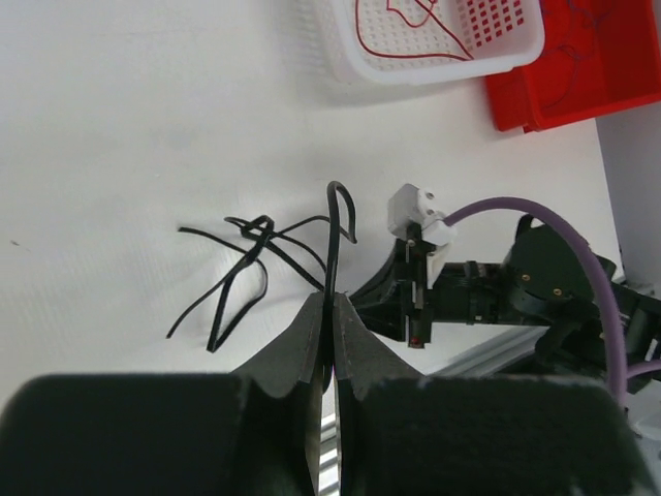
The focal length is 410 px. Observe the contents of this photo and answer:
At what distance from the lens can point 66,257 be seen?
1.215ft

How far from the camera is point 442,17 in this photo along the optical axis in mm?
530

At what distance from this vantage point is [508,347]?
23.09 inches

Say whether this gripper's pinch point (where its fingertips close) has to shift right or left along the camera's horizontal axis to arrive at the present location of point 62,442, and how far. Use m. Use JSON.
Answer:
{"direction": "left", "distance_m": 0.019}

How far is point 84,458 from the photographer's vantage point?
0.098 feet

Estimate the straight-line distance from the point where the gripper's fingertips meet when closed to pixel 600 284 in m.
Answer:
0.199

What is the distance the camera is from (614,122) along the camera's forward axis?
2.276 ft

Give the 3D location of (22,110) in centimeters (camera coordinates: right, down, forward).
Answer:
(-27.8, -12.9, 35.8)

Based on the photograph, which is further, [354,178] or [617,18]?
[617,18]

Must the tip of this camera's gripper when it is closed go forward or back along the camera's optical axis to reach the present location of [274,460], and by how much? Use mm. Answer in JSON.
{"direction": "back", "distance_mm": 103}

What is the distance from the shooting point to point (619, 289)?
1.084ft

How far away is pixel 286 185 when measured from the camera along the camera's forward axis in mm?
454

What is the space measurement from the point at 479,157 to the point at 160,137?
411 mm

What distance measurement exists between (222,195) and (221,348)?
16.0 cm

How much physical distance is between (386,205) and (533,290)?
0.809 feet

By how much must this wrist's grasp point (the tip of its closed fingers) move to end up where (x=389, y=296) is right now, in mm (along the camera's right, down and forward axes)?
(54, 21, 227)

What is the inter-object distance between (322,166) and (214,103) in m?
0.135

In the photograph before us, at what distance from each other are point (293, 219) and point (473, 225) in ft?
0.851

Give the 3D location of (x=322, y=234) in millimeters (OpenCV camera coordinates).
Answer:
(-12, -24, 470)

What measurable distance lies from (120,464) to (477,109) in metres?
0.617

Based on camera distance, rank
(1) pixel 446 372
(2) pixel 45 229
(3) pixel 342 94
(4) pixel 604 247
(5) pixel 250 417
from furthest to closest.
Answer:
(4) pixel 604 247
(1) pixel 446 372
(3) pixel 342 94
(2) pixel 45 229
(5) pixel 250 417

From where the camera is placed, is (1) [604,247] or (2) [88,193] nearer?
(2) [88,193]

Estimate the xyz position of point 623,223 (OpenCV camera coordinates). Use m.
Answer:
(0.527, -0.056, 0.726)

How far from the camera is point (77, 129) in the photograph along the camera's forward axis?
0.375m

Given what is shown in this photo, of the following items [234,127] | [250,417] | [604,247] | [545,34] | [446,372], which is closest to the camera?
[250,417]

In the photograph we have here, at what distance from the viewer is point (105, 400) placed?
3.3cm
